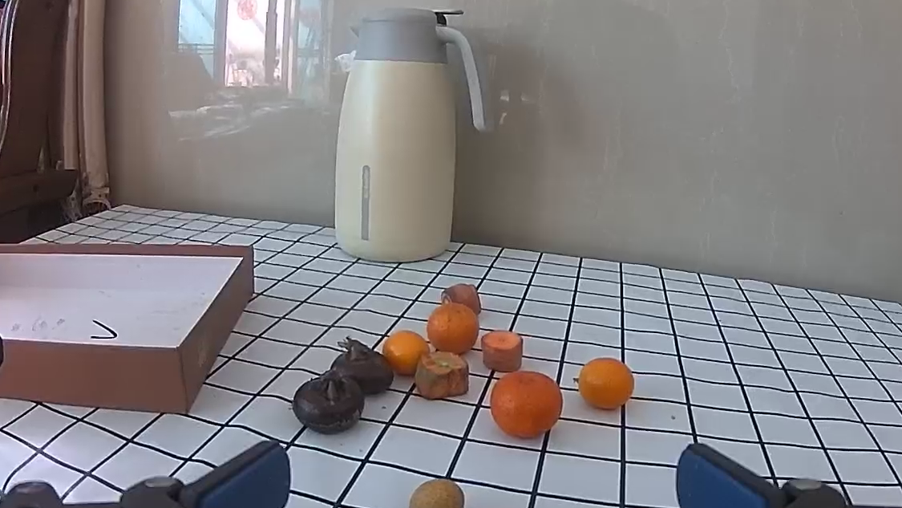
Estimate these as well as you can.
(1) Should the camera swing right or left to carry the box at (97,324) away from the centre of the view?
[A] left
[B] right
Solution: B
(2) Is the right half of the image free of the part of the box at (97,324)?
[A] yes
[B] no
Solution: A
